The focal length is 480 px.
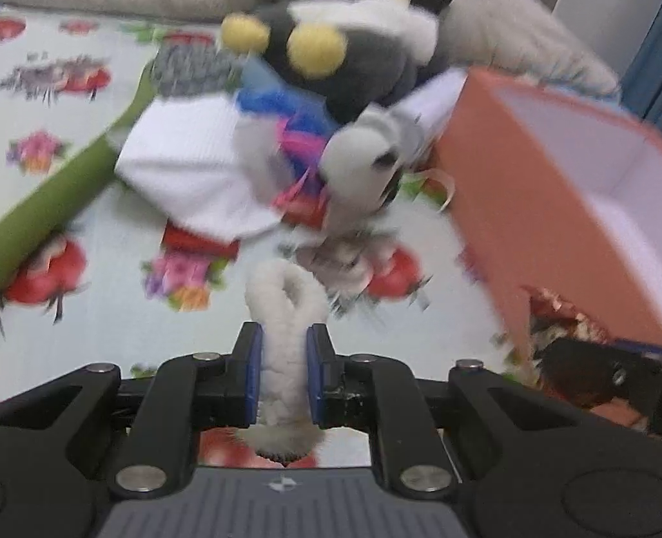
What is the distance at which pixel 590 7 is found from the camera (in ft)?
5.659

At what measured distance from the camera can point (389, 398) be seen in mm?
88

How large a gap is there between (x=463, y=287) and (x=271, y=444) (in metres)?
0.291

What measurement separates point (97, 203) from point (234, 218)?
0.107 meters

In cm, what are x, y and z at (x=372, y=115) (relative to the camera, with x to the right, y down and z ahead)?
(3.5, -12.4, 37.8)

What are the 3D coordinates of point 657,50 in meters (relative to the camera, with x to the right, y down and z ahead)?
(1.750, -1.069, 1.900)

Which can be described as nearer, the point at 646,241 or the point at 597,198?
the point at 646,241

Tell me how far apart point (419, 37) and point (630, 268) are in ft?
1.341

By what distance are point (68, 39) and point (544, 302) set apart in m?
0.564

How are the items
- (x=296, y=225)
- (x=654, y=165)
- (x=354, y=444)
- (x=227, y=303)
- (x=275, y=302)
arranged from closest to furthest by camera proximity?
(x=275, y=302) < (x=354, y=444) < (x=227, y=303) < (x=296, y=225) < (x=654, y=165)

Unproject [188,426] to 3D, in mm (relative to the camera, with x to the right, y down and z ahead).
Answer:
(-23, 26, 74)

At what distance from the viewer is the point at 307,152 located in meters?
0.371

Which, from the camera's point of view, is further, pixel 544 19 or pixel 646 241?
pixel 544 19

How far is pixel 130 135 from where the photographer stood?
1.069ft

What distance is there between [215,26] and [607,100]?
905mm

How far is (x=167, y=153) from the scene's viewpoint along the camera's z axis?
12.75 inches

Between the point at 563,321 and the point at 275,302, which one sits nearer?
the point at 275,302

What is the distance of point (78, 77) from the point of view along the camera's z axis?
0.428 meters

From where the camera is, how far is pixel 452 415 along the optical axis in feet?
0.306

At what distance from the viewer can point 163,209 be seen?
0.325m

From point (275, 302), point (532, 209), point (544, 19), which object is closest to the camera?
point (275, 302)

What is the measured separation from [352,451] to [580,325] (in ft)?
0.460

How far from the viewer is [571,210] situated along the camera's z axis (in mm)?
300
